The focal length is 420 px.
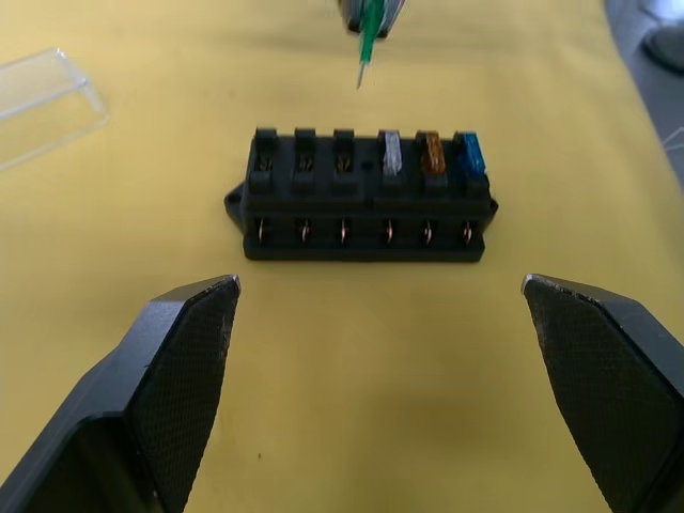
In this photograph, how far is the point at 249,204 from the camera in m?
0.154

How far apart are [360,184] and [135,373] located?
0.368ft

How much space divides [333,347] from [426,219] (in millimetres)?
58

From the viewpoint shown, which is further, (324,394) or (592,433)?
(324,394)

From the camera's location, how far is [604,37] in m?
0.286

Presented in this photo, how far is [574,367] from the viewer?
8.1 cm

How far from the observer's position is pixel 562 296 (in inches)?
3.42

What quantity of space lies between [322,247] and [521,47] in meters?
0.212

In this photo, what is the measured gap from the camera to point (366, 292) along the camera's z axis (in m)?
0.167

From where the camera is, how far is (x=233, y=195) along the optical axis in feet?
0.583

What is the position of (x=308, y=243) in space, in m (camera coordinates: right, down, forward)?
(-0.012, -0.005, 0.165)

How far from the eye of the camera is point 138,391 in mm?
58

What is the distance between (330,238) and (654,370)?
11.8cm

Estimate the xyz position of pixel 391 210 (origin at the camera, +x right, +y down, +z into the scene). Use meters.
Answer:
(0.019, -0.017, 0.155)

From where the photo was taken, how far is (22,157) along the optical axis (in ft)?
0.648

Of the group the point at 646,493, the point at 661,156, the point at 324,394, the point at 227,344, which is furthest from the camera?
the point at 661,156

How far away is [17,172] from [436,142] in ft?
0.620

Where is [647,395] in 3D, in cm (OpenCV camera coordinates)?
(4.6, 2.1, 6.2)

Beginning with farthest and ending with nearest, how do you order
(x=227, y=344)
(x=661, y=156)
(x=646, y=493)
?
(x=661, y=156), (x=227, y=344), (x=646, y=493)

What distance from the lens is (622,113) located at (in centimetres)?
23.9

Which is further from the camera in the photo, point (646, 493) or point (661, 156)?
point (661, 156)

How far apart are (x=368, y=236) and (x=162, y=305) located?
0.327 feet

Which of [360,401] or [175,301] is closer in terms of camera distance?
[175,301]
